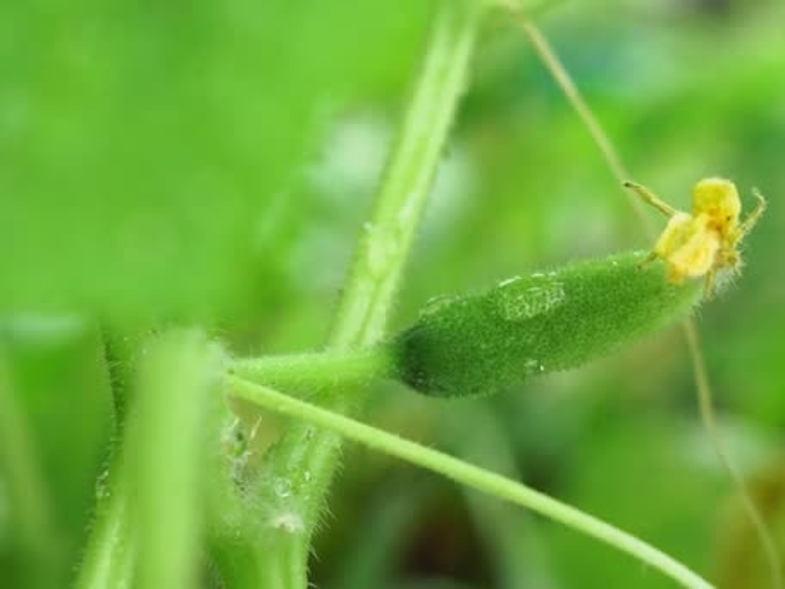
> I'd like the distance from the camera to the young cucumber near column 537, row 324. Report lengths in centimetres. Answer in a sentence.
Seen from the camera, the young cucumber near column 537, row 324 lies at a depth of 40.0 cm.
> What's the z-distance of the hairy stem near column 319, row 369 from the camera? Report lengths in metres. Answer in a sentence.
Measured from the camera, the hairy stem near column 319, row 369 is 0.402 m away.
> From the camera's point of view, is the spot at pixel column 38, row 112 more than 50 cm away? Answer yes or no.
No.
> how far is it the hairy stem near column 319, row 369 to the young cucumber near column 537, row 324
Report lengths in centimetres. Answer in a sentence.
The distance of the hairy stem near column 319, row 369 from the young cucumber near column 537, row 324 is about 3.7 cm.
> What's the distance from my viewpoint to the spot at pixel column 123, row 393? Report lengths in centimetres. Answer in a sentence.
Relative to the camera, the spot at pixel column 123, row 393 sits at a depth of 39.8 cm.
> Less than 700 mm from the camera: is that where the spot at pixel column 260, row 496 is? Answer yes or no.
Yes.
